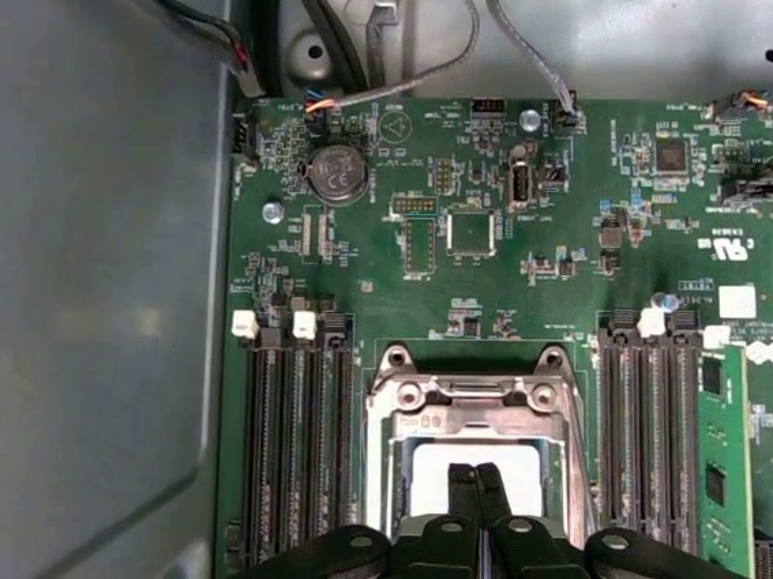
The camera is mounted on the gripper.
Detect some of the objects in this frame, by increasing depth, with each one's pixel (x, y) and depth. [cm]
black memory slot: [672, 439]; 18.5 cm
black memory slot: [634, 474]; 18.5 cm
black memory slot: [687, 357]; 18.6 cm
black memory slot: [644, 424]; 18.6 cm
black memory slot: [657, 361]; 18.6 cm
black memory slot: [610, 447]; 18.6 cm
black memory slot: [288, 489]; 18.7 cm
black memory slot: [314, 436]; 18.7 cm
black memory slot: [255, 425]; 18.8 cm
black memory slot: [342, 358]; 19.0 cm

